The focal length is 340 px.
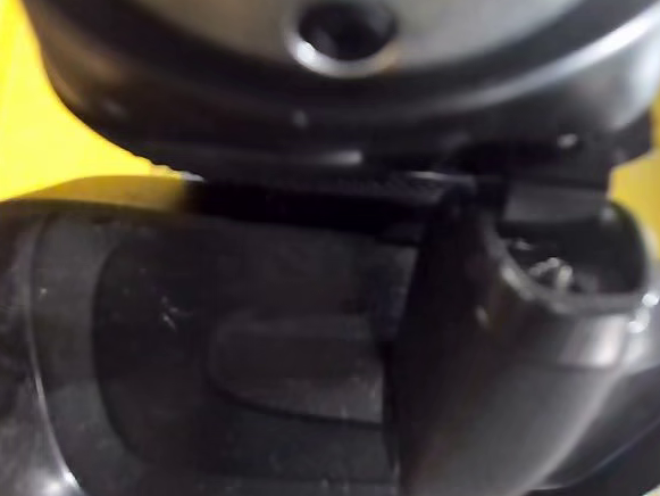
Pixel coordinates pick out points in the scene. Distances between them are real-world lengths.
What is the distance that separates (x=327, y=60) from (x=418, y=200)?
3.9 cm

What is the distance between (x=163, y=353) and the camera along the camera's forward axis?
105mm

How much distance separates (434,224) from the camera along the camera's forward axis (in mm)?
67

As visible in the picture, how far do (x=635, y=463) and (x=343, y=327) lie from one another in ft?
0.484

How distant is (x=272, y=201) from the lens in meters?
0.089

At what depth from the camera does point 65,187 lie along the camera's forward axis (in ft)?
0.311

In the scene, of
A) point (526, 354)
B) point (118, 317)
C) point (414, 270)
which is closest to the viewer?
point (526, 354)

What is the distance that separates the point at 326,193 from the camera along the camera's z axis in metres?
0.083

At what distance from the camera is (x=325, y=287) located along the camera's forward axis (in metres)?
0.091

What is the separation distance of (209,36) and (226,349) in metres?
0.082

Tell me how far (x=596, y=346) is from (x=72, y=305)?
0.414ft

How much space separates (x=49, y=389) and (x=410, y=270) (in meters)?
0.123

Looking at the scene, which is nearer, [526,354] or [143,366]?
[526,354]

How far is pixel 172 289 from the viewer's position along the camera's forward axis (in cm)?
9.7

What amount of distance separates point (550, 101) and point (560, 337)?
30 mm

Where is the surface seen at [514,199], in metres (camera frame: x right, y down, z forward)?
(0.028, -0.007, 0.050)

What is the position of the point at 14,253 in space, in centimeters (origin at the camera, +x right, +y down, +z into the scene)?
(-8.6, 0.2, 9.9)

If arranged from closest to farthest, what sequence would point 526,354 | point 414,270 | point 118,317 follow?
point 526,354, point 414,270, point 118,317

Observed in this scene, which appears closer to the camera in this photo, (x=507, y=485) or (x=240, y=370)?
(x=507, y=485)

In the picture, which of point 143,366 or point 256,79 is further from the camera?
point 143,366

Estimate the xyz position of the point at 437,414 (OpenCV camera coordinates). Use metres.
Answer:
(0.020, 0.031, 0.061)

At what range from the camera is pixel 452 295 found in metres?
0.056

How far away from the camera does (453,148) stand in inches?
1.92
